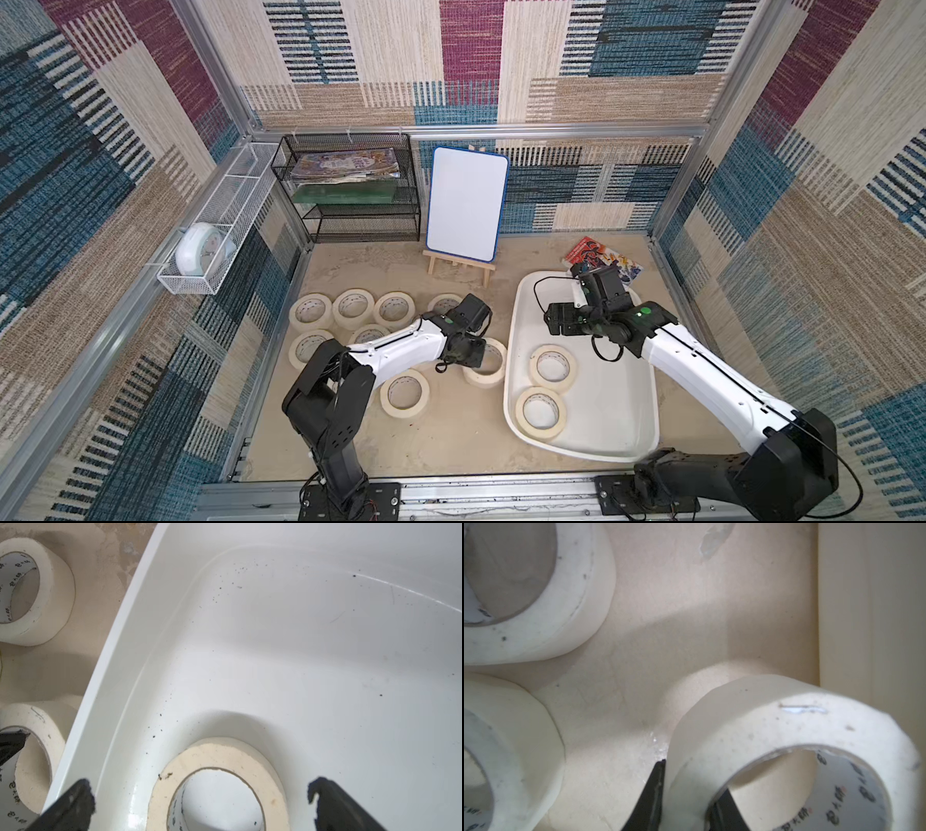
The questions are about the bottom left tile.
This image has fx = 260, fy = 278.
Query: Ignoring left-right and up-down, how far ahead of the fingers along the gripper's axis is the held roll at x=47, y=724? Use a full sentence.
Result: The forward offset of the held roll at x=47, y=724 from the gripper's fingertips along the gripper's pointing direction is 0.110 meters.
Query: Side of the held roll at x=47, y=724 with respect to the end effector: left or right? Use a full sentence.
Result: The lateral correction needed for the held roll at x=47, y=724 is to the left.
